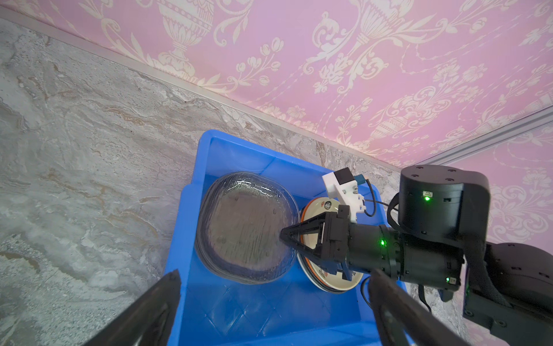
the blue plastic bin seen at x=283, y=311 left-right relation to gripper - right
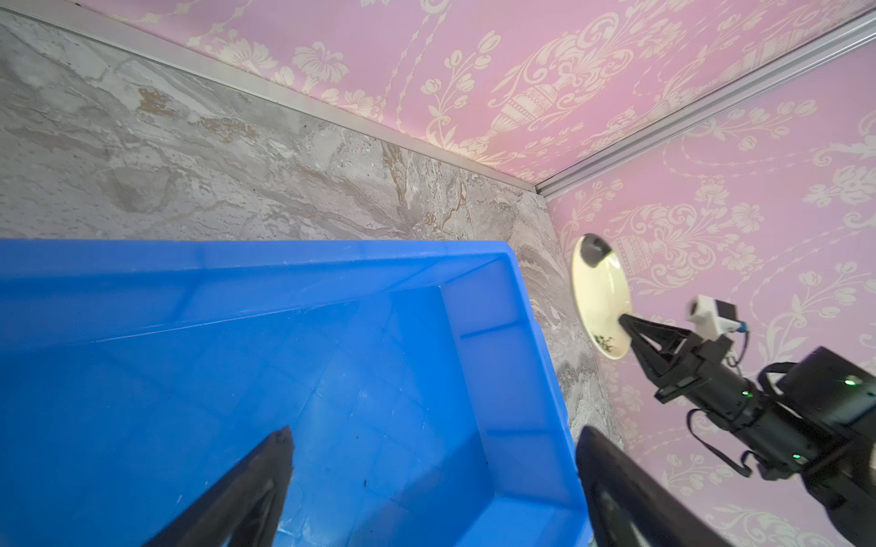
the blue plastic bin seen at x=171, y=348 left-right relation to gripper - left
